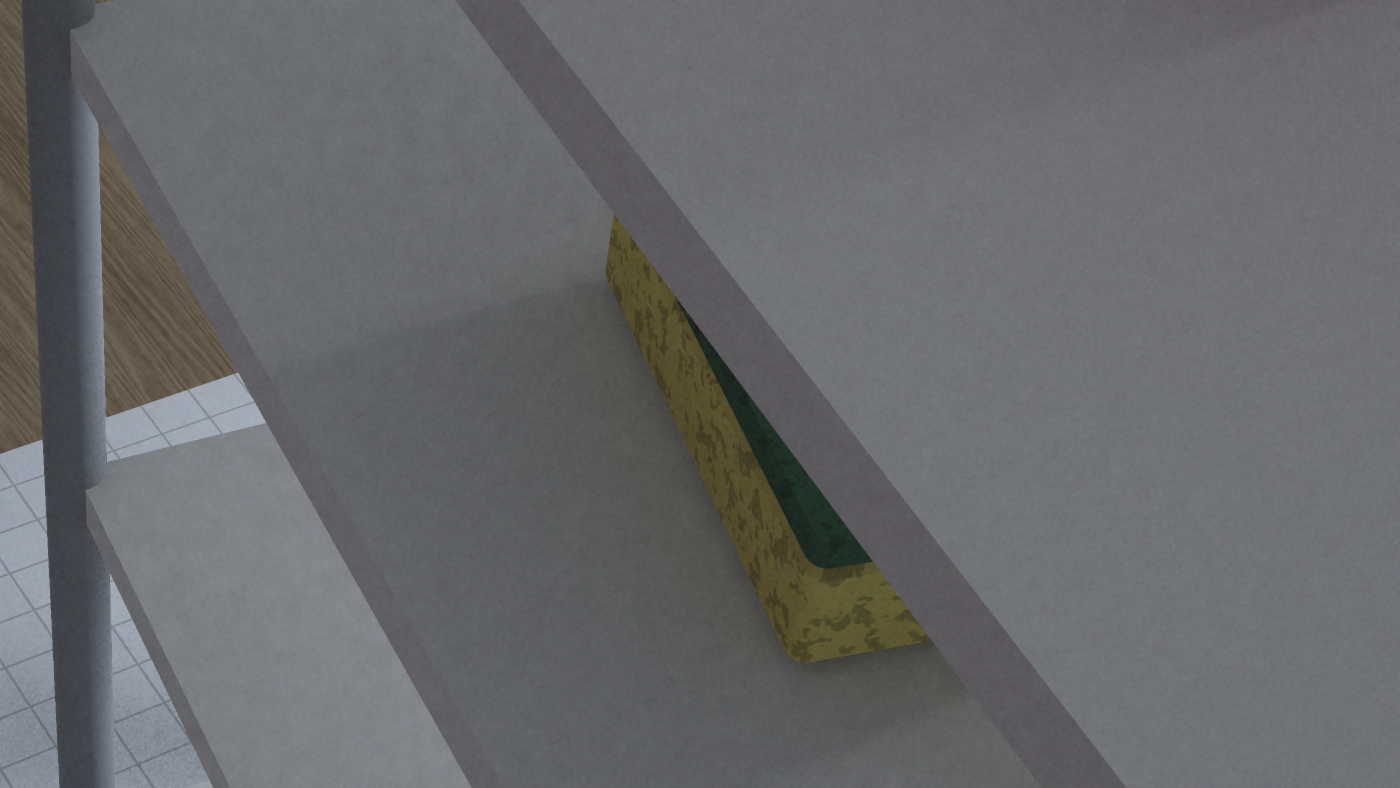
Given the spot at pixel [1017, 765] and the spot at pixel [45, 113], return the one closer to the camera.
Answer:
The spot at pixel [1017, 765].
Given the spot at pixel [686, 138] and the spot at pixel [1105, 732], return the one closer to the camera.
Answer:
The spot at pixel [1105, 732].
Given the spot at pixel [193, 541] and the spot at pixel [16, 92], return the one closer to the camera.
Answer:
The spot at pixel [193, 541].
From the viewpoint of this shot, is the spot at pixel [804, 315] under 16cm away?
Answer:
No.
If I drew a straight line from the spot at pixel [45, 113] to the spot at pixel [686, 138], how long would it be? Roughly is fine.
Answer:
28cm.
